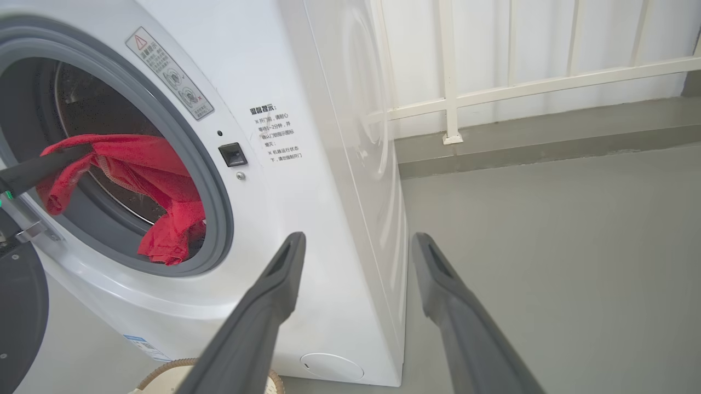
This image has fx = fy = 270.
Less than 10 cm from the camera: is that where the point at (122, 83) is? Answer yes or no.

No.

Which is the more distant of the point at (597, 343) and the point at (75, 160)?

I think the point at (597, 343).

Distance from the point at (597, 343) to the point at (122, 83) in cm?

The distance is about 72.4 cm.

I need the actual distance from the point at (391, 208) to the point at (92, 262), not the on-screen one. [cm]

They're about 51.0 cm apart.

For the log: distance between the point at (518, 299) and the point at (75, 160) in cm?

Roughly 72.2 cm.

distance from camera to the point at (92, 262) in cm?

I'd estimate 41.9 cm.

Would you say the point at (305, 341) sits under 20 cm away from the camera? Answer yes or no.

No.

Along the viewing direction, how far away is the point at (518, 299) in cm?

The depth is 51.9 cm.

